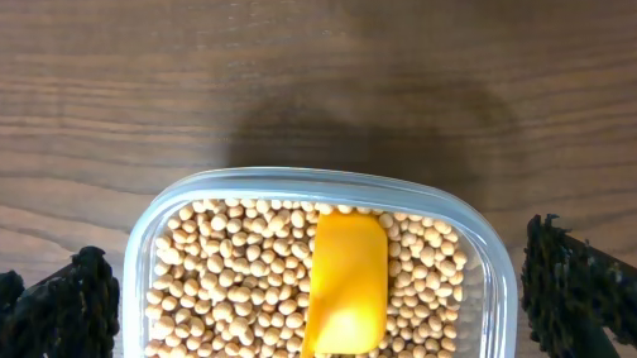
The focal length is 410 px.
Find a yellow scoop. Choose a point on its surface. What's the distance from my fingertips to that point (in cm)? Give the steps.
Where the fingertips would meet: pixel (305, 279), depth ≈ 9.5 cm
Yellow scoop: pixel (344, 330), depth ≈ 16.1 cm
Ahead = object depth - fingertip depth = 16.1 - 9.5 = 6.6 cm
Right of the fingertips ≈ 1.5 cm
Down from the fingertips ≈ 4.5 cm
Distance = √(ahead² + right² + down²) = √(6.6² + 1.5² + 4.5²) = 8.1 cm
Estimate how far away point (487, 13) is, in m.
0.216
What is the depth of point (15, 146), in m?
0.253
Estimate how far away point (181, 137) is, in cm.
24.0
